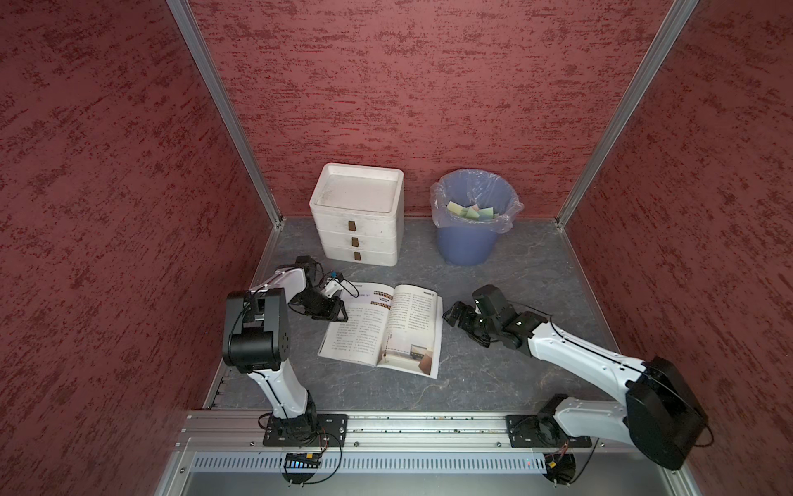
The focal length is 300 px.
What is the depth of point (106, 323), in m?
0.561
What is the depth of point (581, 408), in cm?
59.1
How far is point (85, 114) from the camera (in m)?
0.522
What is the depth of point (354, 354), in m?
0.860
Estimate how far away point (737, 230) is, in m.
0.610
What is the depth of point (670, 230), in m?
0.764
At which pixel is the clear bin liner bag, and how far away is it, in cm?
(461, 187), 100.6 cm
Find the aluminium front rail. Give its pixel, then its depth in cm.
(374, 433), 76.7 cm
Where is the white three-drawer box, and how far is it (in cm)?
(358, 212), 90.7 cm
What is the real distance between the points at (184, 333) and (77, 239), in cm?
33.8
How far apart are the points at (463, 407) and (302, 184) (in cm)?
92.6
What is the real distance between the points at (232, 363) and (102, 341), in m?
0.282
